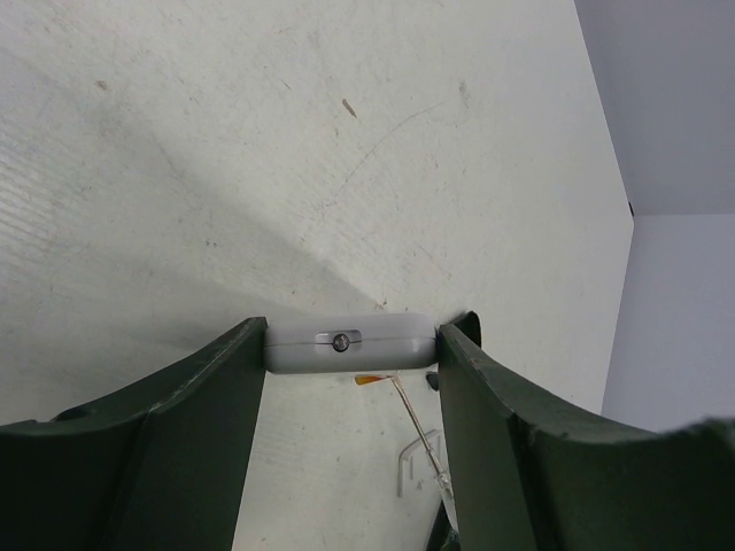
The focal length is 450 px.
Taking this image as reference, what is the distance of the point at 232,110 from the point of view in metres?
0.188

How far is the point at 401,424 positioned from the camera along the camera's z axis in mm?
299

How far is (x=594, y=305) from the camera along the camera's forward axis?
2.161 ft

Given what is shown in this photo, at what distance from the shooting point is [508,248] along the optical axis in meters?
0.410

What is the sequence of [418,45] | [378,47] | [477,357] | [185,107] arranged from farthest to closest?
[418,45] > [378,47] > [185,107] > [477,357]

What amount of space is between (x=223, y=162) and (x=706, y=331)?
2.721 feet

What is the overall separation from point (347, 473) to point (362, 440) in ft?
0.067

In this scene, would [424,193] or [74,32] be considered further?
[424,193]

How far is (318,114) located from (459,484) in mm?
183

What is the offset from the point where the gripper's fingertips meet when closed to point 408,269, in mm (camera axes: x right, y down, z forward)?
(33, -25, 143)

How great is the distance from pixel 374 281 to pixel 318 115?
0.321 ft

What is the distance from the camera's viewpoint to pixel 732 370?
0.687m

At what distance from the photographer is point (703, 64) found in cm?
55.5

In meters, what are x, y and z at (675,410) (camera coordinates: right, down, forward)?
(0.491, 0.205, 0.706)

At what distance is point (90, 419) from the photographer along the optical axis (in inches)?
2.70

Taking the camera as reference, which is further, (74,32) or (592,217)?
(592,217)

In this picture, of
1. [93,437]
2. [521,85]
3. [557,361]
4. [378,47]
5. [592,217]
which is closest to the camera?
[93,437]

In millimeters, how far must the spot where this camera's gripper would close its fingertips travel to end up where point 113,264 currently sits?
86

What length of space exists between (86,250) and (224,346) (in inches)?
2.81

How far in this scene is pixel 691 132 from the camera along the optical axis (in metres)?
0.651

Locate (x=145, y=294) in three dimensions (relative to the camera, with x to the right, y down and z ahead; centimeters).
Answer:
(-8.1, 0.5, 16.6)

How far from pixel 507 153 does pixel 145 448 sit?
1.271 ft

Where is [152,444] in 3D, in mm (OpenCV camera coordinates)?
(-34, 26, 71)

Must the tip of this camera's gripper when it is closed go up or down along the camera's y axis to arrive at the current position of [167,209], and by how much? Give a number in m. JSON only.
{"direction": "up", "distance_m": 0.044}

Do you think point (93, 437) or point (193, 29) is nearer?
point (93, 437)

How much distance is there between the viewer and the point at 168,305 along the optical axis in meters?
0.172

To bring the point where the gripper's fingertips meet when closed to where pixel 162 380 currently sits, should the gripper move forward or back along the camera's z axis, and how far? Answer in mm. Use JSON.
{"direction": "back", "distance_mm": 57}
